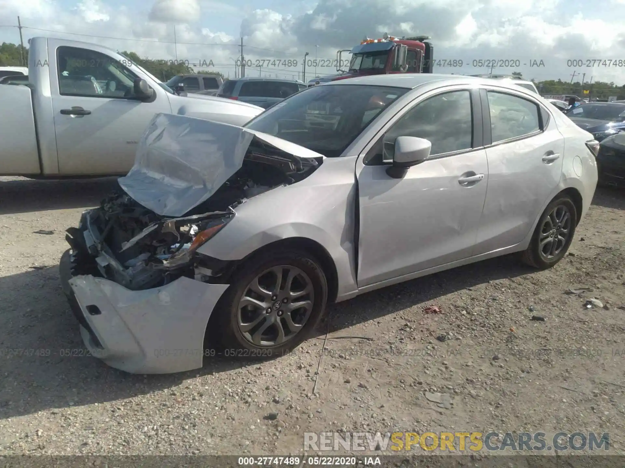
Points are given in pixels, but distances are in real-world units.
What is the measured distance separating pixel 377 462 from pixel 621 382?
176cm

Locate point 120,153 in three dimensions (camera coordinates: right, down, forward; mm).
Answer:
(-2494, -1043, 6469)

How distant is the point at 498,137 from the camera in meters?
4.04

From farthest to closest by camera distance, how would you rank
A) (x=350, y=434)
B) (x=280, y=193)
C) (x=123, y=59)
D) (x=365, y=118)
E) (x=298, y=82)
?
(x=298, y=82) → (x=123, y=59) → (x=365, y=118) → (x=280, y=193) → (x=350, y=434)

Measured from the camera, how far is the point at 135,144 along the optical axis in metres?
6.51

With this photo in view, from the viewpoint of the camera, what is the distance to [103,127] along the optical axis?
6.29 metres

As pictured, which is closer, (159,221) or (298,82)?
(159,221)

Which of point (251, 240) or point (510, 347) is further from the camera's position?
point (510, 347)

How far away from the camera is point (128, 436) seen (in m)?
2.44

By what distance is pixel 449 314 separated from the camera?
153 inches

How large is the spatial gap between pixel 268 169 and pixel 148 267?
1021 mm

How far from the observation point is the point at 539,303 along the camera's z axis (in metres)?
4.13

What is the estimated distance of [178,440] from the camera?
2434mm

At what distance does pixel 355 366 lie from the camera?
3.13 meters

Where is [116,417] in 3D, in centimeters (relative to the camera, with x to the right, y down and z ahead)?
(-102, 95, 257)

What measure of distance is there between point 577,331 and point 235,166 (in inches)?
109

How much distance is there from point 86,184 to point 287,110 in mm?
5130

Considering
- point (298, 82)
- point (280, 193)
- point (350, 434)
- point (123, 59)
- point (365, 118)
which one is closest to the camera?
point (350, 434)

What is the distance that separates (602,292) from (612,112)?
31.2ft

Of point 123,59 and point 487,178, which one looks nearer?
point 487,178

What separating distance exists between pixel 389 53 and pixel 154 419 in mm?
13427

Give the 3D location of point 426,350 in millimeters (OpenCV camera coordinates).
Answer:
(769, 787, 3365)

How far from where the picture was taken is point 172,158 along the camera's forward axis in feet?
11.4
